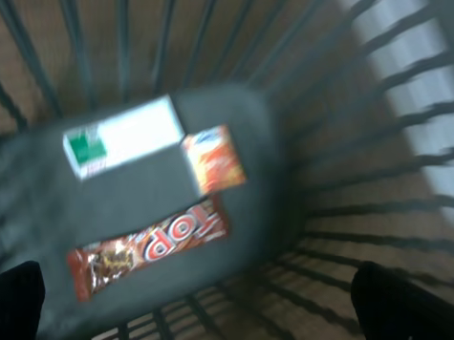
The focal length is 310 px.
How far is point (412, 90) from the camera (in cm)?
24.6
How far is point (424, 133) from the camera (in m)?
0.244
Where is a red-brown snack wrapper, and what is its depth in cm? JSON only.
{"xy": [105, 260], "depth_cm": 33.1}
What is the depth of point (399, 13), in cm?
24.1
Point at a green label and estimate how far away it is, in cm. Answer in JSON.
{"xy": [86, 143], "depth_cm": 34.3}
